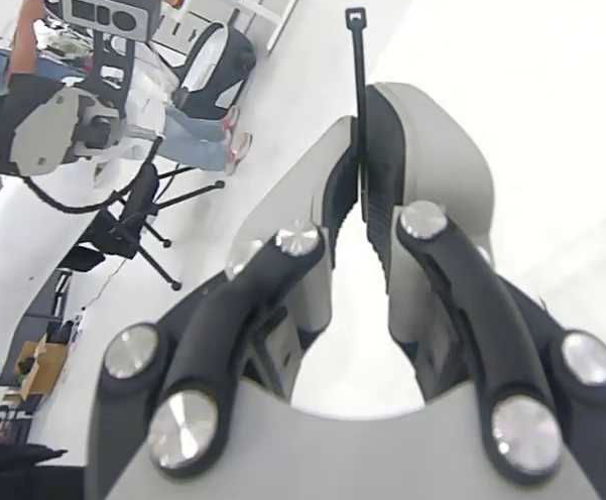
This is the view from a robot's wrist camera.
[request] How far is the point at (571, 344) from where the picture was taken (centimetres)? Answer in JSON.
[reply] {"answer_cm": 7.0}
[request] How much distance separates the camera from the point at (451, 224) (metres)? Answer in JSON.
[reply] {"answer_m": 0.085}
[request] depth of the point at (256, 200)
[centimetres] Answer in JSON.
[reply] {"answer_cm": 236.0}
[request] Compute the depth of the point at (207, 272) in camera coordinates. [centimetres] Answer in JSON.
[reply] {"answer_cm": 267.1}
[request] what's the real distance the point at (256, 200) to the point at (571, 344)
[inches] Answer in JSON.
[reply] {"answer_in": 91.5}
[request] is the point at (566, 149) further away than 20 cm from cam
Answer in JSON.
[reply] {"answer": true}
